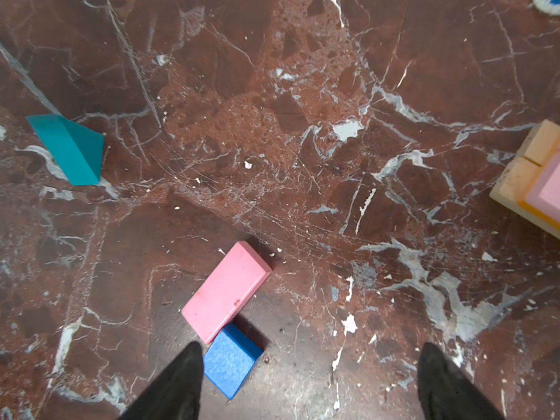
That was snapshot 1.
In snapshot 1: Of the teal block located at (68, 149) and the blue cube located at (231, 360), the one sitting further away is the teal block.
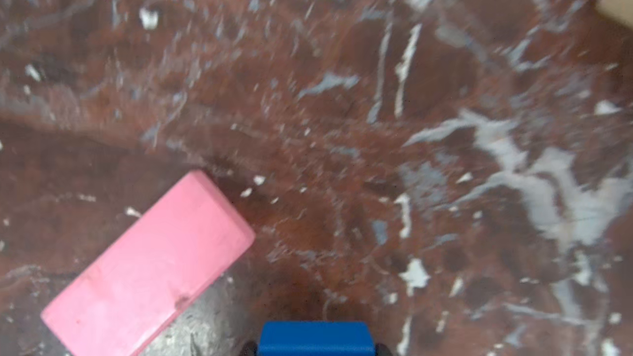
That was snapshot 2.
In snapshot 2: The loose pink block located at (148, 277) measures 2.9 centimeters across.
